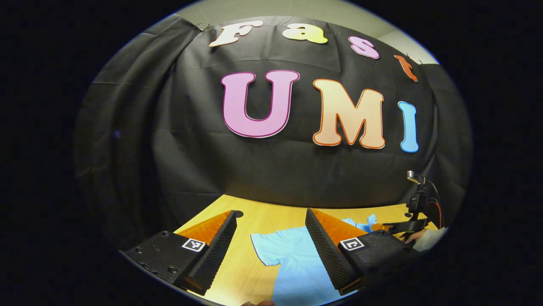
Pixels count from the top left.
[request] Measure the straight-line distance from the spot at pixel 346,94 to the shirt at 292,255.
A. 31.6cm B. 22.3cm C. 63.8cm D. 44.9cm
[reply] C. 63.8cm
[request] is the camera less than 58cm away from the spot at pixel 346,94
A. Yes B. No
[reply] A. Yes
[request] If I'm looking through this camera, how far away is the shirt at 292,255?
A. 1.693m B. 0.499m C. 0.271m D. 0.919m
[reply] C. 0.271m
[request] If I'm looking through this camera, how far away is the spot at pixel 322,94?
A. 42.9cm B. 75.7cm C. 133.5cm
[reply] A. 42.9cm
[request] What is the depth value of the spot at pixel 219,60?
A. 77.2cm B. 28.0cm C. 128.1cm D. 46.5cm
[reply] D. 46.5cm
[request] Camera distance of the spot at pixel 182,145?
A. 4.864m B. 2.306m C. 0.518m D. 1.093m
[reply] C. 0.518m
